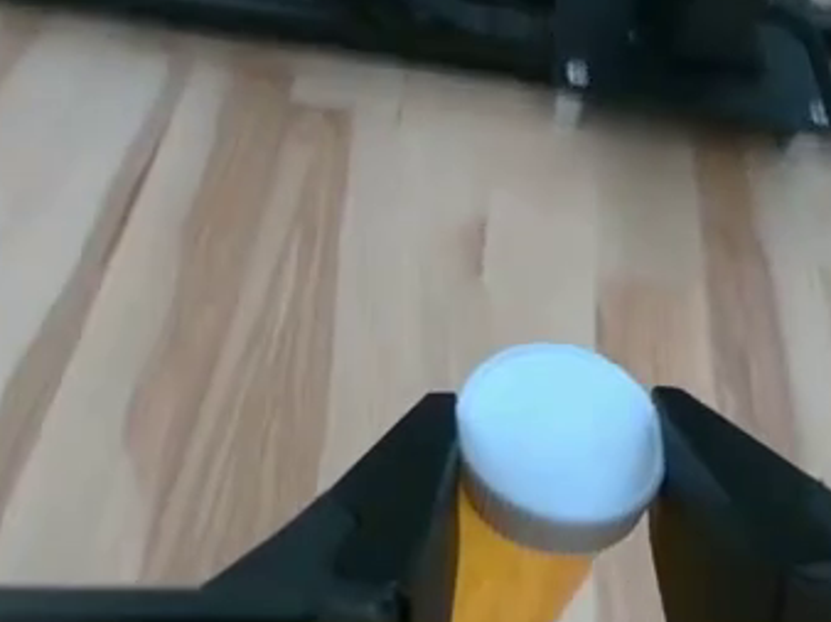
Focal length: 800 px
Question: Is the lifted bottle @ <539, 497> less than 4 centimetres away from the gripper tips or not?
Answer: Yes

